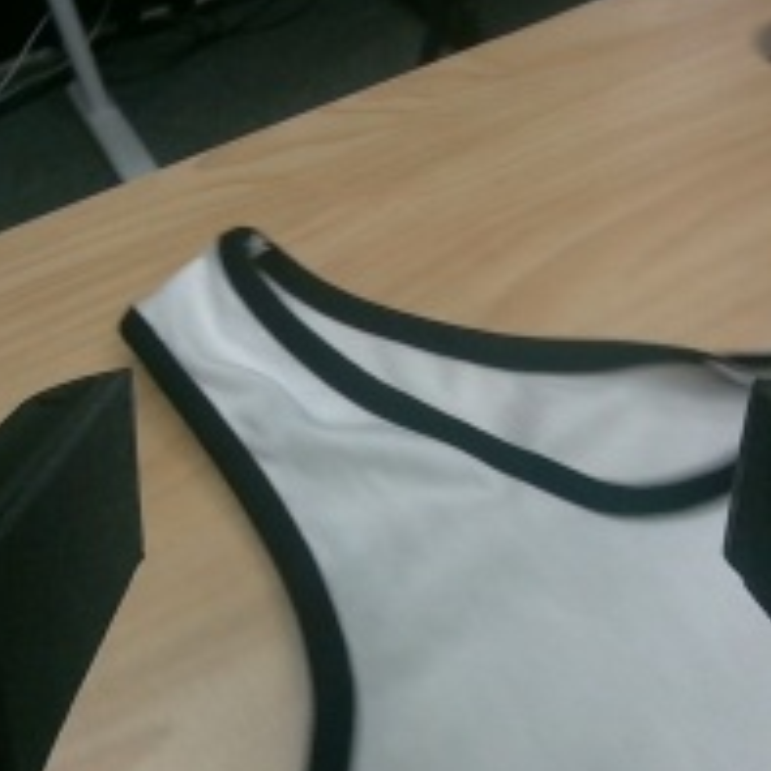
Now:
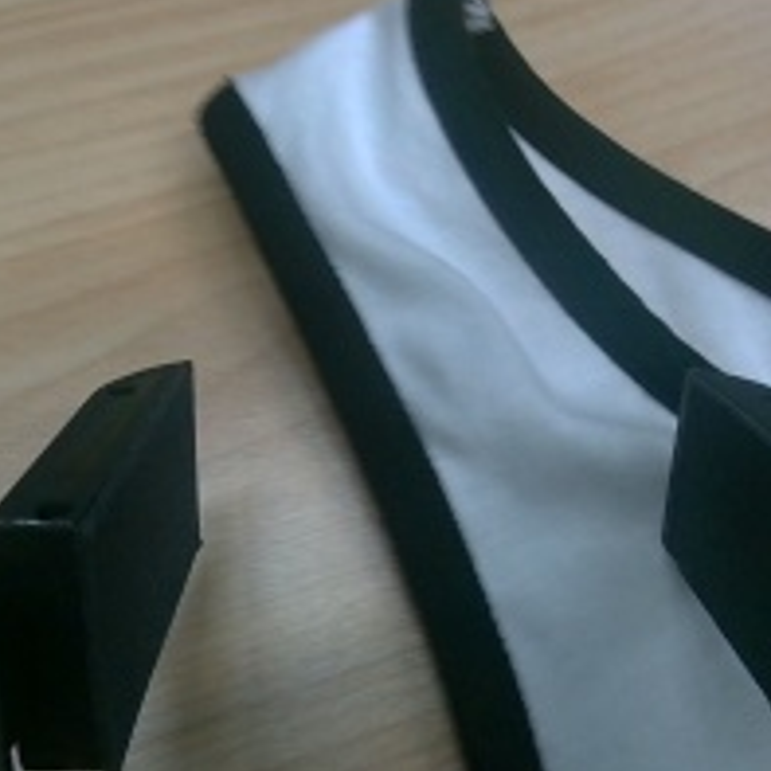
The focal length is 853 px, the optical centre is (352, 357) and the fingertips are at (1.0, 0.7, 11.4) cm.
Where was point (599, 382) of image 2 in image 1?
[343, 411]
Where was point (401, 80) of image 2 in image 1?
[221, 287]
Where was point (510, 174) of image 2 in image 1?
[285, 322]
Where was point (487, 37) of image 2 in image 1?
[264, 257]
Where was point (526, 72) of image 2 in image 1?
[295, 268]
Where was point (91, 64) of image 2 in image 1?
[56, 314]
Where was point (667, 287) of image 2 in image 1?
[382, 359]
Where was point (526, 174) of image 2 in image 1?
[293, 320]
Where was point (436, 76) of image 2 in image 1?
[238, 282]
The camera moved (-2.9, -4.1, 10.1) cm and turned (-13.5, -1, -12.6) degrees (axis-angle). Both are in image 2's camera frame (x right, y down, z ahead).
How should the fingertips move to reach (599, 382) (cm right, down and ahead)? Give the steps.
Same point in image 1: (343, 411)
Lens distortion: small
With the camera's turn undone = (343, 411) rotated by (13.5, 1, 12.6) degrees = (368, 208)
Shift in x = 368 - 599 = -231 px
Pixels from centre = 368 - 352 = 16 px
Depth = (focal length × move right - pixels from centre × move ahead) / shift = (853 × (-2.9) - 16 × 10.1) / (-231) = (-2473.7 - 161.6) / (-231) = -2635.3 / (-231) = 11.4 cm
Right of the camera = (x - centre x) × depth / focal length = (599 - 352) × 11.4 / 853 = 3.3 cm
Down from the camera = (y - centre y) × depth / focal length = (382 - 357) × 11.4 / 853 = 0.3 cm
Offset = (right, down, depth) - fingertips = (3.3, 0.3, 11.4) - (1.0, 0.7, 11.4) = (2.3, -0.4, 0.0) cm
If I closed now, would that point be between the fingertips? maybe
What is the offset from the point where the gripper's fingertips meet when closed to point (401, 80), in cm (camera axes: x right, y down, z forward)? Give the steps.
Same point in image 1: (221, 287)
Lens distortion: small
With the camera's turn undone = (221, 287) rotated by (13.5, 1, 12.6) degrees = (272, 51)
Shift in x = 272 - 401 = -129 px
Pixels from centre = 272 - 352 = -80 px
Depth = (focal length × move right - pixels from centre × move ahead) / shift = (853 × (-2.9) - (-80) × 10.1) / (-129) = (-2473.7 - (-808)) / (-129) = -1665.7 / (-129) = 12.9 cm
Right of the camera = (x - centre x) × depth / focal length = (401 - 352) × 12.9 / 853 = 0.7 cm
Down from the camera = (y - centre y) × depth / focal length = (80 - 357) × 12.9 / 853 = -4.2 cm
Offset = (right, down, depth) - fingertips = (0.7, -4.2, 12.9) - (1.0, 0.7, 11.4) = (-0.3, -4.9, 1.5) cm
If I closed now, would that point be between the fingertips? no
